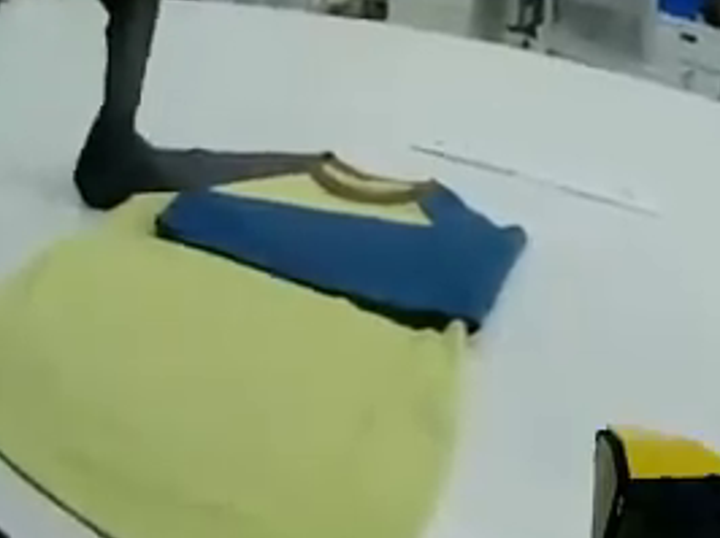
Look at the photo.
distance from the dark sleeve seen at <125, 95> to the white table seen at <705, 325> is roughly 0.547 m
The real-world distance between the spot at <77, 325> and the yellow-and-blue shirt seen at <247, 358> is approximately 0.126 m.
By my estimate, the yellow-and-blue shirt seen at <247, 358> is 0.369 m from the camera.
